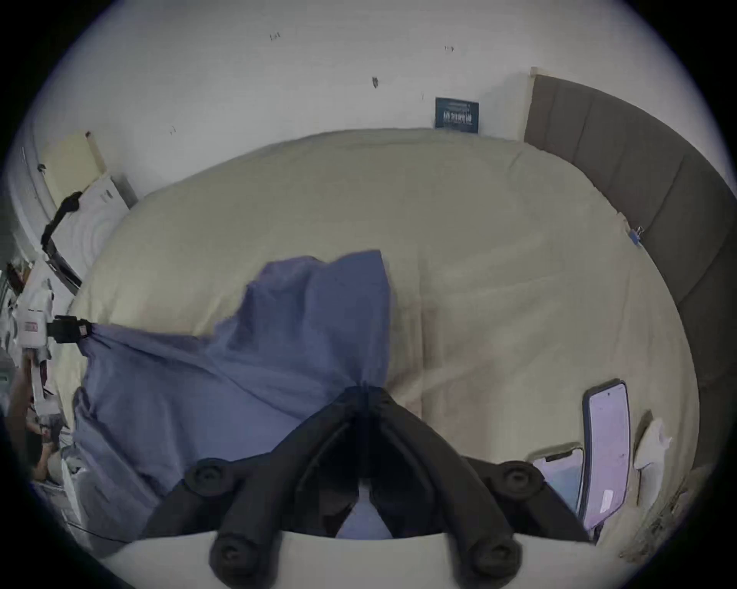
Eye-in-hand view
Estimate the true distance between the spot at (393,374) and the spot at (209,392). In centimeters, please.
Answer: 17.2
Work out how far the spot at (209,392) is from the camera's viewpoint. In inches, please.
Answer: 6.1
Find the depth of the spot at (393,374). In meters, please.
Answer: 0.168
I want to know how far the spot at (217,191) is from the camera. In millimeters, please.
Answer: 385
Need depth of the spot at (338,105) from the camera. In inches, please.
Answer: 24.0
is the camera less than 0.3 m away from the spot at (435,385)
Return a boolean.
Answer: True
